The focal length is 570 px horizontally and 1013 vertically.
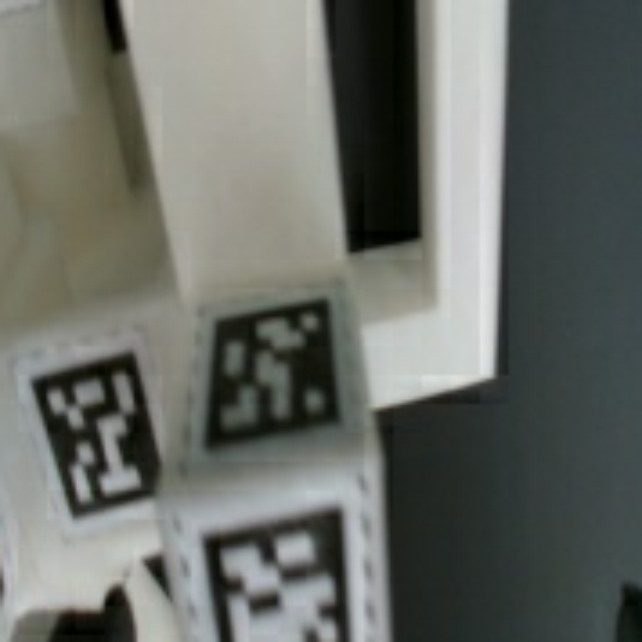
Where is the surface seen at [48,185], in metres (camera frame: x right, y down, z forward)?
(-0.078, -0.022, 0.167)

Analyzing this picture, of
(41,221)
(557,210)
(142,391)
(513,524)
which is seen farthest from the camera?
(513,524)

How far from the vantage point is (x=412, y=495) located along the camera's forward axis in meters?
0.25

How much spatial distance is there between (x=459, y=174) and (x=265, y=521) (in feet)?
0.37

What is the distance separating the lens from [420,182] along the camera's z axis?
0.20m

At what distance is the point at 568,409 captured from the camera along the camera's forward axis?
0.775 ft

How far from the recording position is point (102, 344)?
0.10 metres

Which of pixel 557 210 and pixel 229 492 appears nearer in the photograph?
pixel 229 492

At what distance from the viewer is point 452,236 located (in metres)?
0.18

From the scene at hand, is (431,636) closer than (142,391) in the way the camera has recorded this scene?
No

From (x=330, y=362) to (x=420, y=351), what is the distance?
10.6 centimetres

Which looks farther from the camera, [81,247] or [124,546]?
[81,247]

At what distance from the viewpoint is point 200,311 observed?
0.328 feet

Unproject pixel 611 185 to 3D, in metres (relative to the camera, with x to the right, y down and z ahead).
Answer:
(0.107, -0.028, 0.208)

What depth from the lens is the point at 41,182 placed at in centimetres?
16.6

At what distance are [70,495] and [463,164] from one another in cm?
11.7

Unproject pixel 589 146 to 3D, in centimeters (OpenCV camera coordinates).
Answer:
(9.7, -3.5, 20.3)

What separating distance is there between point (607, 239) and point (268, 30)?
0.17 meters

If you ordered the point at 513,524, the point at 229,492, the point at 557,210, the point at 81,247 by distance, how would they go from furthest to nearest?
the point at 513,524 > the point at 557,210 > the point at 81,247 > the point at 229,492

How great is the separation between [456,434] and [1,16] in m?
0.18

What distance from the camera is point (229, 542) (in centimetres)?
8.0

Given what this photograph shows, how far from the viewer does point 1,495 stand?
112 millimetres

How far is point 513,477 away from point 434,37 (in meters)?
0.13
